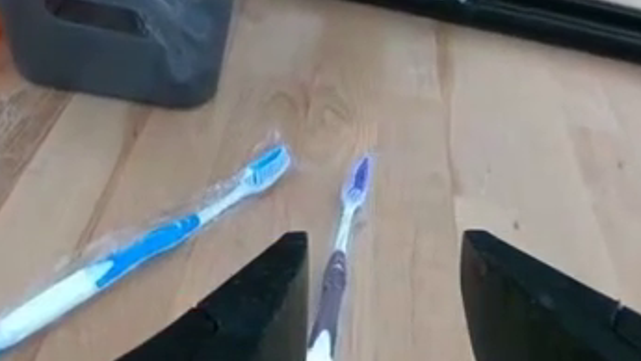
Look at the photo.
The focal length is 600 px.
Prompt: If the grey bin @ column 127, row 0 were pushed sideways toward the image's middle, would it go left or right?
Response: right

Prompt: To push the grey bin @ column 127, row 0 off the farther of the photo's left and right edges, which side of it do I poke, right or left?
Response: left

